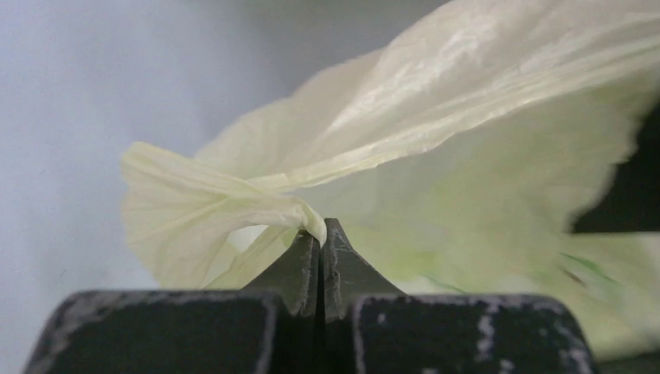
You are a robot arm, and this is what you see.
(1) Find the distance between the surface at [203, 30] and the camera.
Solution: approximately 39.9 cm
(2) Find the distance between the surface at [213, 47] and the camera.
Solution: approximately 39.6 cm
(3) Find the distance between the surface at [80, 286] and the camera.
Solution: approximately 37.0 cm
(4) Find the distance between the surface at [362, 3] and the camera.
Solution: approximately 39.4 cm
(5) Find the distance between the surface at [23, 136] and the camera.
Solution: approximately 39.4 cm
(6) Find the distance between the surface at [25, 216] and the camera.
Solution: approximately 38.3 cm
